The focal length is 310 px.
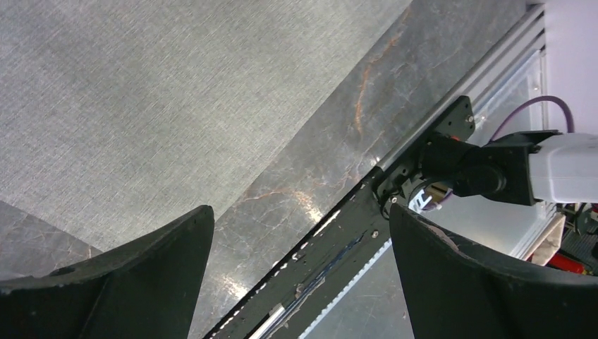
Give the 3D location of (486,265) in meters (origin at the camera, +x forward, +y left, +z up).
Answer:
(0.073, -0.044, -0.023)

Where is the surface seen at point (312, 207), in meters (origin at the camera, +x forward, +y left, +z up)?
(0.357, -0.009, -0.043)

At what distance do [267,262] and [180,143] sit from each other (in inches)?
6.64

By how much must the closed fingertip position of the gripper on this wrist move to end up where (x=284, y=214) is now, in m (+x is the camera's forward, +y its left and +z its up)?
(0.190, 0.020, -0.030)

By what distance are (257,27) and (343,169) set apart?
0.183m

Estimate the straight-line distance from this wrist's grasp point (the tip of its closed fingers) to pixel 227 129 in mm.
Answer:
151

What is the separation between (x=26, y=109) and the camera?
7.85 inches

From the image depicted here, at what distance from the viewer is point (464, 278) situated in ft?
0.257

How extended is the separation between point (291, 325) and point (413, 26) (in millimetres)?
398

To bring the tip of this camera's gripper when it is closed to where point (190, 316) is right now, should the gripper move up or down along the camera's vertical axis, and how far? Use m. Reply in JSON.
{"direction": "down", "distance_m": 0.038}

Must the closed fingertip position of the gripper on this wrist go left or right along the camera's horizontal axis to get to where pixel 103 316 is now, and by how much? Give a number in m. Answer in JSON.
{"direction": "left", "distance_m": 0.042}

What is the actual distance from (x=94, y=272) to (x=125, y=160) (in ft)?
0.641

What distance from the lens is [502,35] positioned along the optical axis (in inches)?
17.51

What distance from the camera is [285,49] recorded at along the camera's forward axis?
278 millimetres

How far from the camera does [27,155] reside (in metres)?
0.207

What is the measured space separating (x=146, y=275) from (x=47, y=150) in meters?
0.192

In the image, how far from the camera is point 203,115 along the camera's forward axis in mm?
259

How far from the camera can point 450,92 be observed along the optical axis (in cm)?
42.5

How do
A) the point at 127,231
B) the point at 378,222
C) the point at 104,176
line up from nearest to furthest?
the point at 104,176 → the point at 127,231 → the point at 378,222

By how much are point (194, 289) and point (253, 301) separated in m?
0.257

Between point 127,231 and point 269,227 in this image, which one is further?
point 269,227

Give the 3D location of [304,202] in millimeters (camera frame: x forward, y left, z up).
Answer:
(348, -1, -36)

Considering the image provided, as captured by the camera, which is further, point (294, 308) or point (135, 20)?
point (294, 308)

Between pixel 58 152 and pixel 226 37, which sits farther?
pixel 226 37

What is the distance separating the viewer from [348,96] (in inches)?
13.12

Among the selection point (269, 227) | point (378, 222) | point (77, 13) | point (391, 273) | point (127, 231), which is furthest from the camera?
point (391, 273)

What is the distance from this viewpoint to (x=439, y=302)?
9.3 centimetres
